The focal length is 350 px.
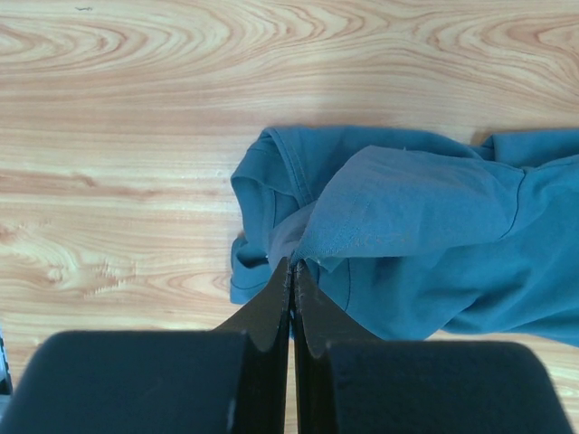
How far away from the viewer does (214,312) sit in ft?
1.081

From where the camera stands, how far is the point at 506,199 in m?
0.252

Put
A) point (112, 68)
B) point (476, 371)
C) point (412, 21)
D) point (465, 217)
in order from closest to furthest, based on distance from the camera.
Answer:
point (476, 371)
point (465, 217)
point (412, 21)
point (112, 68)

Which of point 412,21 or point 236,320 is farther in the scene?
point 412,21

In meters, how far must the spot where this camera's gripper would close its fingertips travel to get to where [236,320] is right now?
0.067

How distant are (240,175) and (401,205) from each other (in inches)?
5.01

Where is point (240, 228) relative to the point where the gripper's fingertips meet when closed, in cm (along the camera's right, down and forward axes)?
(-4.7, -1.3, 15.8)

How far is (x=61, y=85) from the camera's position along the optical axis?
0.944 ft

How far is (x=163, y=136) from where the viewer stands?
292mm

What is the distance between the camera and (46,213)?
0.317 metres

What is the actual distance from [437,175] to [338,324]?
0.188 m

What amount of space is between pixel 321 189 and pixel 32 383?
0.259 m

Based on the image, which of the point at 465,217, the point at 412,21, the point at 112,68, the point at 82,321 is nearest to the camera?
the point at 465,217

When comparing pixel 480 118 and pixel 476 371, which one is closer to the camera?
pixel 476 371

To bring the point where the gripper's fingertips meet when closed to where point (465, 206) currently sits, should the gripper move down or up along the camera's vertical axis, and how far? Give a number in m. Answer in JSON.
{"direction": "up", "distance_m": 0.029}

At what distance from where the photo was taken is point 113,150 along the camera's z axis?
29.8 cm

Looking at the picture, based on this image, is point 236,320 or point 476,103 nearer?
point 236,320

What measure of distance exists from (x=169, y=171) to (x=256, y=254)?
0.103 m

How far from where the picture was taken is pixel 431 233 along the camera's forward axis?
0.223m

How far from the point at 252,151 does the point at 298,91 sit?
5.9 centimetres

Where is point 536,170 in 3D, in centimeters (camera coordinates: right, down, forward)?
(17.6, -3.6, 25.5)

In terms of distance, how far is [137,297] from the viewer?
332 millimetres

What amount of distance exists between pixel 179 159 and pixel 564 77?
0.304 metres

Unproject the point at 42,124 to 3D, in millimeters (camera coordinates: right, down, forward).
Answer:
(-216, -81, 297)

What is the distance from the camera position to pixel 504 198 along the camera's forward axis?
0.251 meters

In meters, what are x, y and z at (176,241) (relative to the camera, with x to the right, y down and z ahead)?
(-0.106, 0.020, 0.314)

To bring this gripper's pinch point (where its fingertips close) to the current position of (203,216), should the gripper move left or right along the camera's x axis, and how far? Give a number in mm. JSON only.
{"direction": "left", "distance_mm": 79}
